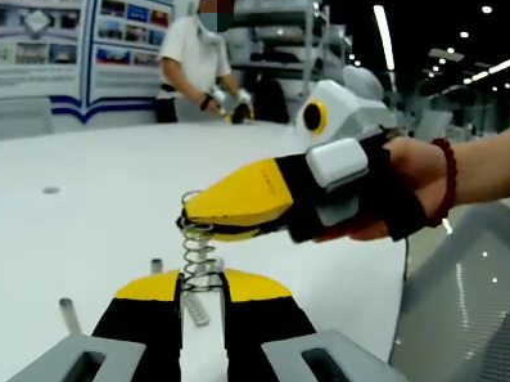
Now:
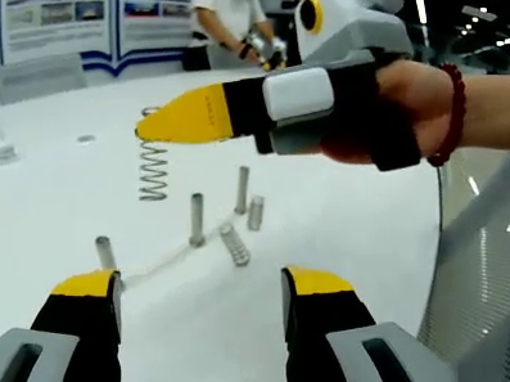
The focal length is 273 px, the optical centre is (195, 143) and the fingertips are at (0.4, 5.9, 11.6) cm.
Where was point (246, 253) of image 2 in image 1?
[206, 315]
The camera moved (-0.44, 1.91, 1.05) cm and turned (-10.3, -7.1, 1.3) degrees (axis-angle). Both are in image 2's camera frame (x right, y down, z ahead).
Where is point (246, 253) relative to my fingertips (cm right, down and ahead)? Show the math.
Match in image 1: (206, 315)
Lens distortion: too large to triangulate
Depth by eye ≈ 24.4 cm
Right of the camera ≈ 4.9 cm
Down from the camera ≈ 10.6 cm
Offset = (right, down, depth) − fingertips = (4.9, 10.6, 24.4) − (0.4, 5.9, 11.6) = (4.5, 4.7, 12.8) cm
Between the fingers? no
